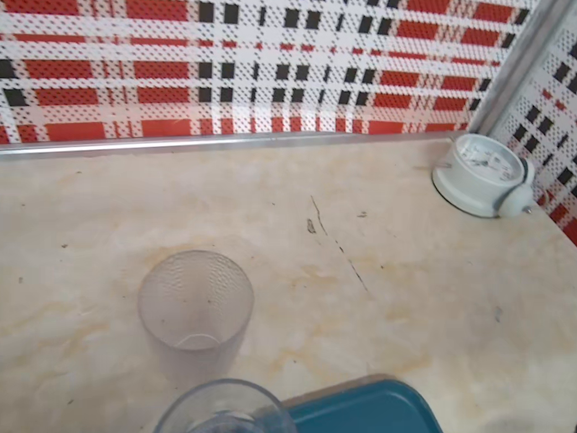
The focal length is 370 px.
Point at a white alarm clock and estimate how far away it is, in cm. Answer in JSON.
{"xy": [483, 177], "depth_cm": 50.0}
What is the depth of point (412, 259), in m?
0.46
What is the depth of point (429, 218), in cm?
50.6
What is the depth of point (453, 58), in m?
0.60
